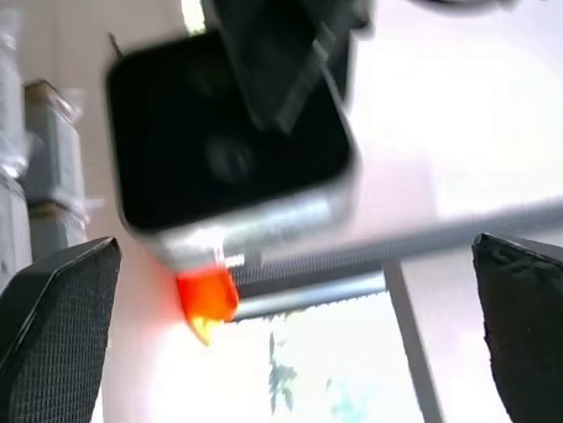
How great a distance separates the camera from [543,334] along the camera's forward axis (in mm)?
77

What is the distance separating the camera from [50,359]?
0.064m

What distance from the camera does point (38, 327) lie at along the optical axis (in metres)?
0.062

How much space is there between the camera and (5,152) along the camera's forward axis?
17.4 centimetres

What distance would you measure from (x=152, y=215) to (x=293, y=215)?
3.3cm

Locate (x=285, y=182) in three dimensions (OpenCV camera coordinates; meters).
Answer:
(0.001, -0.007, 0.112)

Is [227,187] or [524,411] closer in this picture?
[524,411]

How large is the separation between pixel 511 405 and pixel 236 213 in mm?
66

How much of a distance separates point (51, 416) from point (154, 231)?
5.3 centimetres

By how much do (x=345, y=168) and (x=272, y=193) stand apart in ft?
0.058

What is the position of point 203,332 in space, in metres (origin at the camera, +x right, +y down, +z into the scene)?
(-0.094, 0.145, 0.583)

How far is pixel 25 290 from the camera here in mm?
67

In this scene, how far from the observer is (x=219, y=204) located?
114 millimetres

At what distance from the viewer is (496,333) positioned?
91mm

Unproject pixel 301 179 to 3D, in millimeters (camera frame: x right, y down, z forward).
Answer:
(4, -7, 112)

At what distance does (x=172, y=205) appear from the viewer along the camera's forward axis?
0.370 feet

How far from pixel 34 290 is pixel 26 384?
14 mm

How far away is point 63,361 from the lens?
0.068 m

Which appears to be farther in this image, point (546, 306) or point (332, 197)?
point (332, 197)
